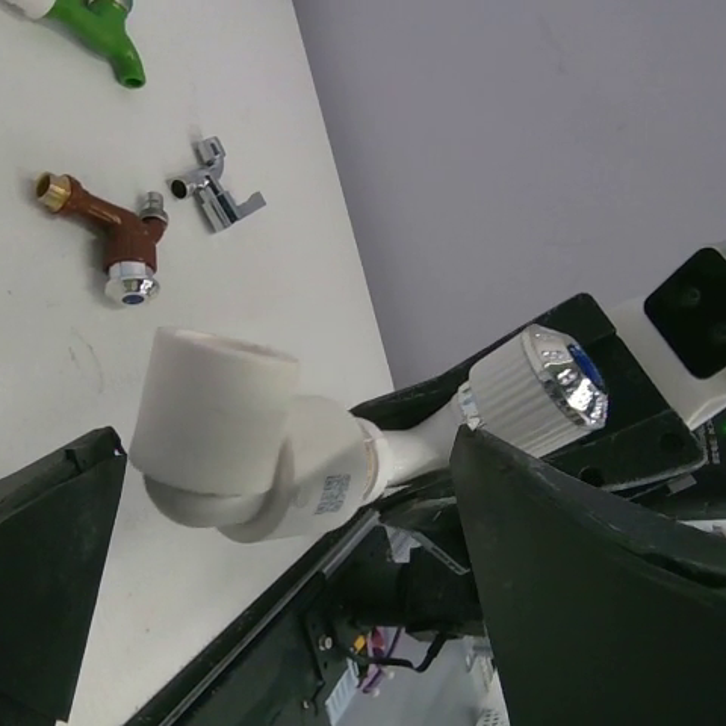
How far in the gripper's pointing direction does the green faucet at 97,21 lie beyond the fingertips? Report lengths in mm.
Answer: Still 397mm.
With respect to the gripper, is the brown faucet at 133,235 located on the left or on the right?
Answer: Left, judging by the image.
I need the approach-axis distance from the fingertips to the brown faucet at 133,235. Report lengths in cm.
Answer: Approx. 25.9cm.
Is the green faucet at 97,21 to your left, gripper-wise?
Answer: yes
